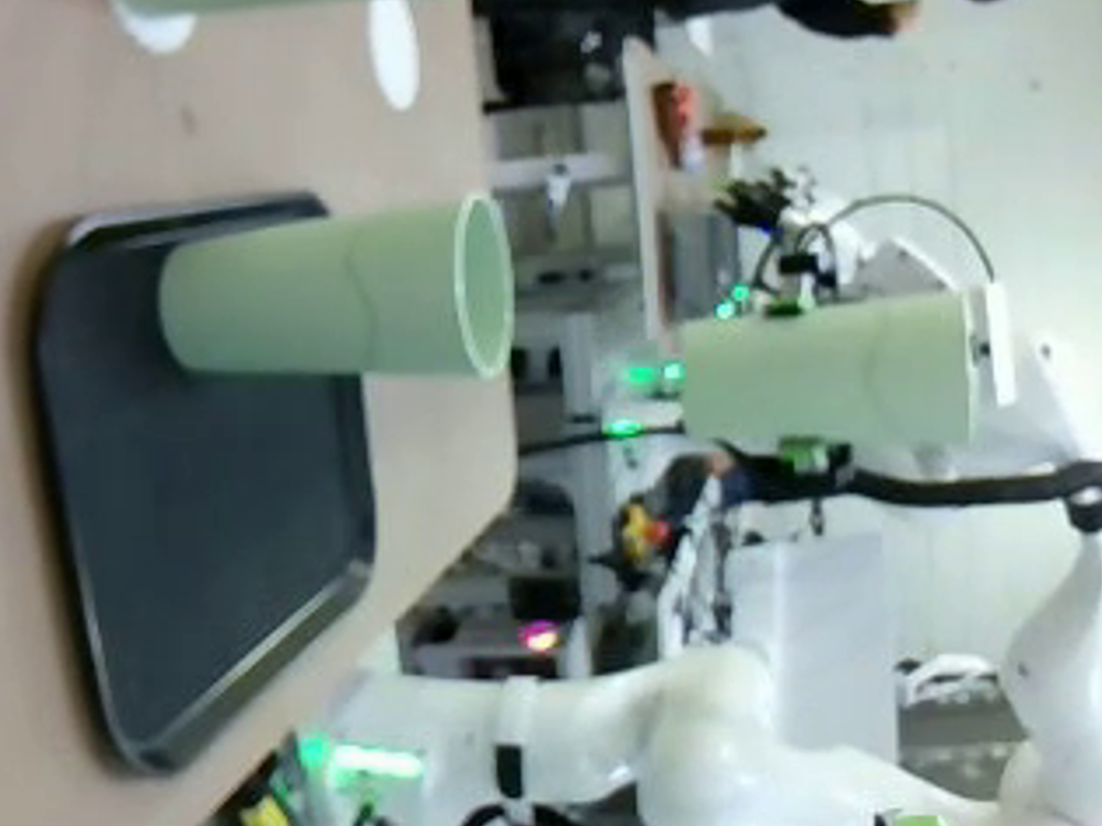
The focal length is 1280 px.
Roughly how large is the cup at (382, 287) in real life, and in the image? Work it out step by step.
Physical size ≈ 17.2 cm
Opposite edges: (162, 287), (509, 287)
Size in pixels = 509 − 162 = 347 px
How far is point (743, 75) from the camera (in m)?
5.17
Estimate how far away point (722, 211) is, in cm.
250.3
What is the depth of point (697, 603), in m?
2.71
